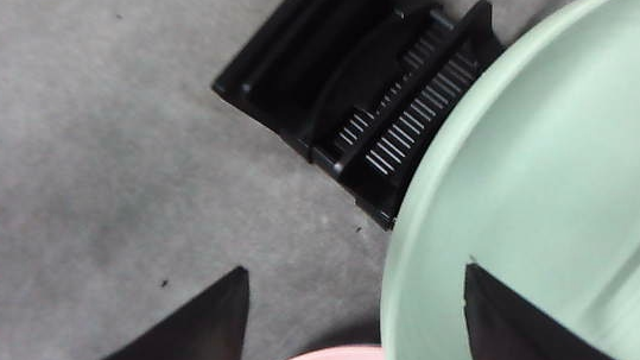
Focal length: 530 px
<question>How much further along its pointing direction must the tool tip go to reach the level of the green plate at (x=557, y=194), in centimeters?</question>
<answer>Looks like 8.4cm.</answer>
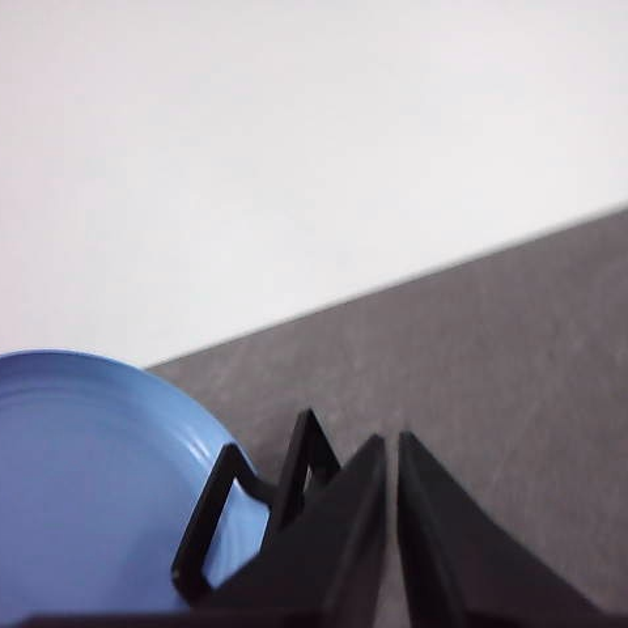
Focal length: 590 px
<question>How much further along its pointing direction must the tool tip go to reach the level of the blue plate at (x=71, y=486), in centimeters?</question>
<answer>Looks like 17.1cm.</answer>
